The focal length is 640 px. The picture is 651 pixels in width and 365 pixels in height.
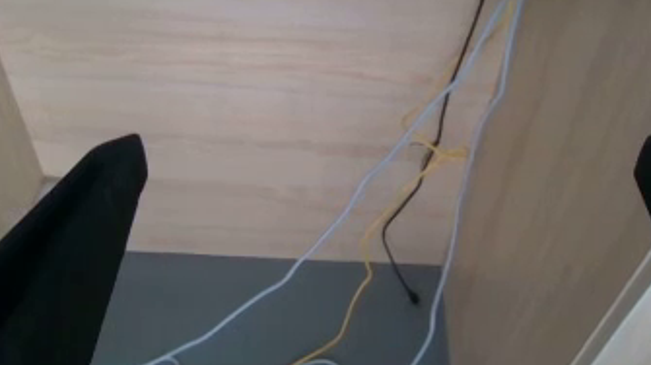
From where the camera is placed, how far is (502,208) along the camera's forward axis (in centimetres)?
90.6

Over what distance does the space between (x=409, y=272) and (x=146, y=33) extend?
25.71 inches

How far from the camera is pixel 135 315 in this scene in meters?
1.211

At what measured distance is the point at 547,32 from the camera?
771mm

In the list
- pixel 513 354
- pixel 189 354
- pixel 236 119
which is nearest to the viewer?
pixel 513 354

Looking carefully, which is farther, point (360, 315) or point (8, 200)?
point (360, 315)

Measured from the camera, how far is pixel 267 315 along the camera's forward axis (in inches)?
47.77

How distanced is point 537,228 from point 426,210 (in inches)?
16.30

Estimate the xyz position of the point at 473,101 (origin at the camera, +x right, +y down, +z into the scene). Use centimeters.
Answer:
(22.7, -11.8, 99.7)

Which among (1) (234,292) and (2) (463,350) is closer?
(2) (463,350)

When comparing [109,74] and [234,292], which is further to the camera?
[234,292]

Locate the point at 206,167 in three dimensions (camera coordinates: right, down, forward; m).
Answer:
(-0.193, -0.020, 1.126)

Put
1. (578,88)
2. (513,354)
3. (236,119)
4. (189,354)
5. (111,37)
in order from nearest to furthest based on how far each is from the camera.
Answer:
1. (578,88)
2. (513,354)
3. (111,37)
4. (236,119)
5. (189,354)

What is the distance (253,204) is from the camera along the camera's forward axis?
1191 mm

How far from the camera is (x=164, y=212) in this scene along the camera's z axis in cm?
121.2

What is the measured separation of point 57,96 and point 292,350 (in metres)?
0.570

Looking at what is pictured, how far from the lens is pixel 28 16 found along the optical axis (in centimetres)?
92.7

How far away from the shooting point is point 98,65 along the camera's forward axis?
3.218 feet

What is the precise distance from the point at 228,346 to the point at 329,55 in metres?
0.549

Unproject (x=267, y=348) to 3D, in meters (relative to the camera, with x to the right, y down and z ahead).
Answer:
(-0.097, 0.296, 1.174)

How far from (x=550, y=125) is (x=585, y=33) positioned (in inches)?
4.68

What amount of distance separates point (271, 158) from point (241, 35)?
23.8 cm

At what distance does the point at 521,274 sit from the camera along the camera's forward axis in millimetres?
816
